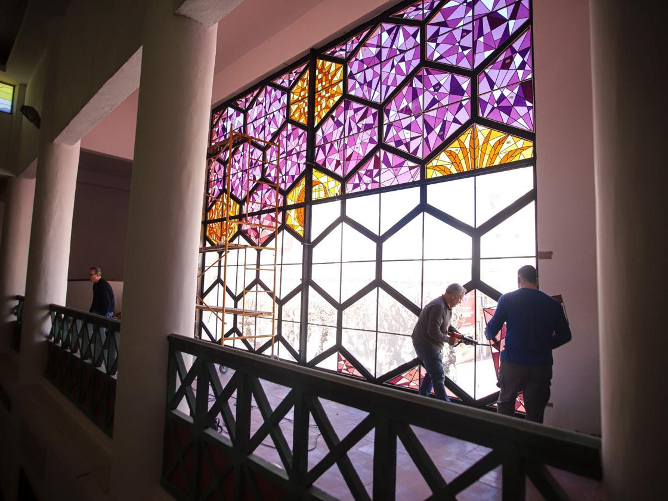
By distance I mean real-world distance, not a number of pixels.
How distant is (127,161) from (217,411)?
884cm

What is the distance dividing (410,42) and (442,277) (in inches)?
126

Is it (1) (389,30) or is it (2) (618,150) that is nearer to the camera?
(2) (618,150)

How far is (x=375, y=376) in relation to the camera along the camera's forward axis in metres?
5.70

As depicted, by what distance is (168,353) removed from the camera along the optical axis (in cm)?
265

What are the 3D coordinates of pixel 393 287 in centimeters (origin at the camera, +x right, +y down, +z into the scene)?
(80, 50, 566)

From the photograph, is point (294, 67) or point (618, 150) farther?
point (294, 67)

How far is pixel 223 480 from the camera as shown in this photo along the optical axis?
2.15 m

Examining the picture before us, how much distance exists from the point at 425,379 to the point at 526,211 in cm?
207

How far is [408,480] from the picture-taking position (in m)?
2.97

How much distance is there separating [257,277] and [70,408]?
4098 mm

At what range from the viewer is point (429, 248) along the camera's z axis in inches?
210

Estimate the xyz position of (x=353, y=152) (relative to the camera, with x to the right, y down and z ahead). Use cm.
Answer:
(29, -145, 625)

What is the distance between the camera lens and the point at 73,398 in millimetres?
4235

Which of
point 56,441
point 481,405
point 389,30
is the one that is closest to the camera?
point 56,441

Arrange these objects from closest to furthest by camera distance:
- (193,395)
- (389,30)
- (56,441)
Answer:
(193,395), (56,441), (389,30)

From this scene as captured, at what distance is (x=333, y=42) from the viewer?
6.86m

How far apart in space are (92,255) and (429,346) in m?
9.24

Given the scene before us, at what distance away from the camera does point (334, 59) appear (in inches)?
269

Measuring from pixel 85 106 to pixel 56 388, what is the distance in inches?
124

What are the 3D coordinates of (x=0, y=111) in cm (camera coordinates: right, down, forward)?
(-647, -270, 818)

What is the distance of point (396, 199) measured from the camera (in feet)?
18.8

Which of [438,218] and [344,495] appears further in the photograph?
[438,218]
